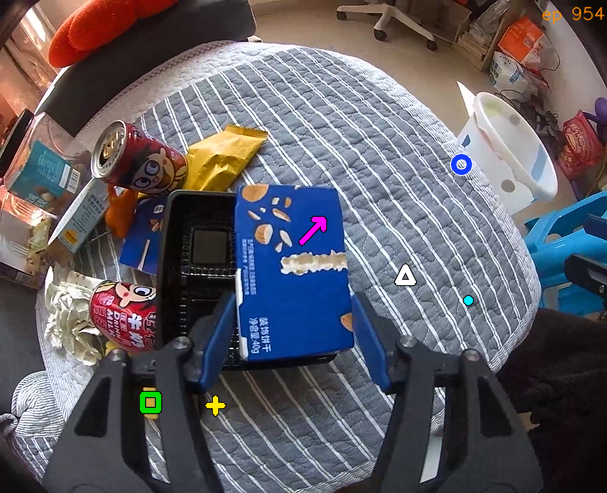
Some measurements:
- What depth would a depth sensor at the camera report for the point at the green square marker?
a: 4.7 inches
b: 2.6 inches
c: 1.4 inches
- a
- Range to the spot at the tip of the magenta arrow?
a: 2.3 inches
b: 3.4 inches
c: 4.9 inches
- c
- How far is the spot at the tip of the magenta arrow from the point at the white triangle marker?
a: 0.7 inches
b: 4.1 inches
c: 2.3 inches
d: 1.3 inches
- b
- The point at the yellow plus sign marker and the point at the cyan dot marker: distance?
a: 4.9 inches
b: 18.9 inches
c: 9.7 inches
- c
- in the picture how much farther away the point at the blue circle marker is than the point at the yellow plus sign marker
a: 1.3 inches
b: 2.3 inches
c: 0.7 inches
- b
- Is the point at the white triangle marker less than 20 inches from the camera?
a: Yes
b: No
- a
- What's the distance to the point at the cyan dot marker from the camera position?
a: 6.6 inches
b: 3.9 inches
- a
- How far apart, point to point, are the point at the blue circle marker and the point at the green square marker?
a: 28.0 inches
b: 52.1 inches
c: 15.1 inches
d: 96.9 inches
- c
